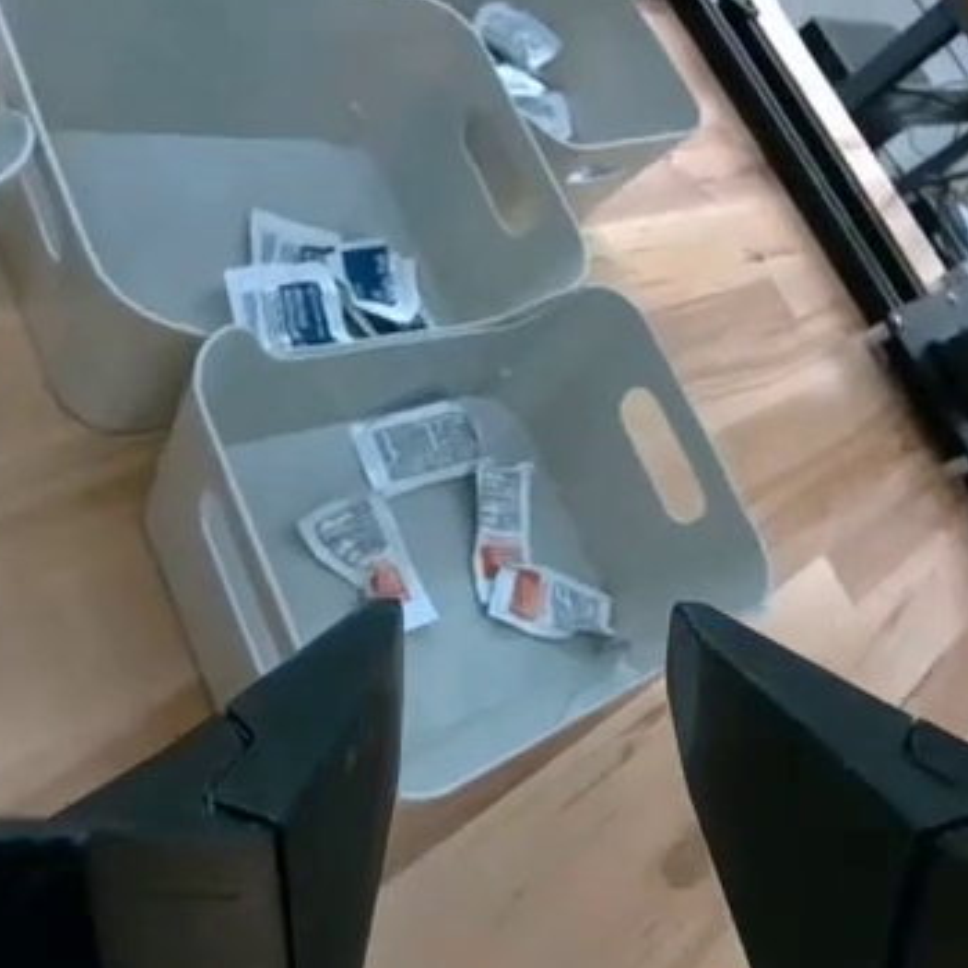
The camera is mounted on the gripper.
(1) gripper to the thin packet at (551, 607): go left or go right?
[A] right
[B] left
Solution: [A]
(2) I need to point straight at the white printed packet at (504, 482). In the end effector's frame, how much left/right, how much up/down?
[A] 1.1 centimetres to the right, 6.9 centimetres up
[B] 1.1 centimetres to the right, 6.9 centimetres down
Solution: [B]
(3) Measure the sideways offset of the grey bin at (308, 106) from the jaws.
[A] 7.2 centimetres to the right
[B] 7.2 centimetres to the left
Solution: [B]
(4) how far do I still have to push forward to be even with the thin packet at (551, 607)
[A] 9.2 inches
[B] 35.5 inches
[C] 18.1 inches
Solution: [A]
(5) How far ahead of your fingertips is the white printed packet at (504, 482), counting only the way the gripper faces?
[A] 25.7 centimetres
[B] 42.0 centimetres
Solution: [A]
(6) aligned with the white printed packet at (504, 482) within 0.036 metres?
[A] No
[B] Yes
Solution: [A]
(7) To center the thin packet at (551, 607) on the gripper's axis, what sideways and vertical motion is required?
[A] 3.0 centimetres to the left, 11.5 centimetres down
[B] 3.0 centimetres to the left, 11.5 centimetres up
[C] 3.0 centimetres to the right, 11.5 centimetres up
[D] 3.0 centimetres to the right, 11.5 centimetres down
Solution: [D]
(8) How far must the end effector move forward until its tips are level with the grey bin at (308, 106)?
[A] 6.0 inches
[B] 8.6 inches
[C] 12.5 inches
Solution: [C]
